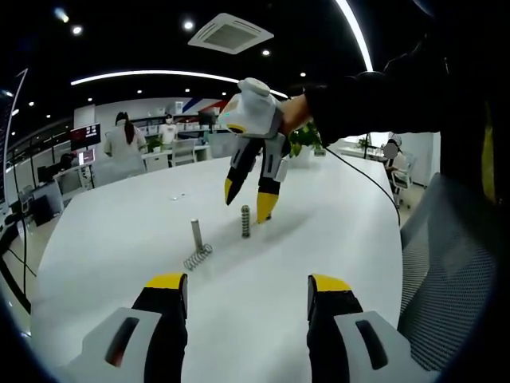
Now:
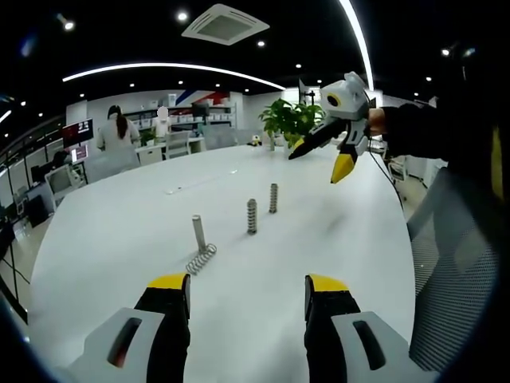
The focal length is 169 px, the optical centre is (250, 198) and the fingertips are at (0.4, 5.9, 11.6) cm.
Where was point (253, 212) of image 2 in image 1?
[247, 217]
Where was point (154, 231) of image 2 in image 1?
[157, 232]
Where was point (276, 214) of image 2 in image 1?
[271, 220]
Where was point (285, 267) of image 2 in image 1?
[282, 270]
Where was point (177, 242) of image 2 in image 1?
[177, 244]
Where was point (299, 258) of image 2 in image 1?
[294, 260]
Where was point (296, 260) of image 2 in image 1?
[291, 262]
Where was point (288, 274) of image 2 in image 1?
[285, 276]
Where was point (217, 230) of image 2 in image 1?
[215, 232]
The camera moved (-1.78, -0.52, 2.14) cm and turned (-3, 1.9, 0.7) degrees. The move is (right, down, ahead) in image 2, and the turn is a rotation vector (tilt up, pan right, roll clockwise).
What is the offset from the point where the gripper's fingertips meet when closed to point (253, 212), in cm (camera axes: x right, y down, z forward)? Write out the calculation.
Same point in image 1: (247, 217)
Lens distortion: too large to triangulate
Estimated depth ≈ 25.5 cm
Right of the camera = (x − centre x) × depth ÷ focal length = (253 − 250) × 25.5 ÷ 169 = 0.5 cm
Down from the camera = (y − centre y) × depth ÷ focal length = (212 − 198) × 25.5 ÷ 169 = 2.1 cm
Offset = (right, down, depth) − fingertips = (0.5, 2.1, 25.5) − (0.4, 5.9, 11.6) = (0.1, -3.8, 13.9) cm
Between the fingers? no
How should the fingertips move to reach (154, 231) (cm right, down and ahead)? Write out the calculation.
Same point in image 1: (157, 232)
Lens distortion: too large to triangulate
Estimated depth ≈ 26.9 cm
Right of the camera ≈ -17.7 cm
Down from the camera ≈ 6.1 cm
Offset = (right, down, depth) − fingertips = (-17.7, 6.1, 26.9) − (0.4, 5.9, 11.6) = (-18.1, 0.2, 15.3) cm
Between the fingers? no
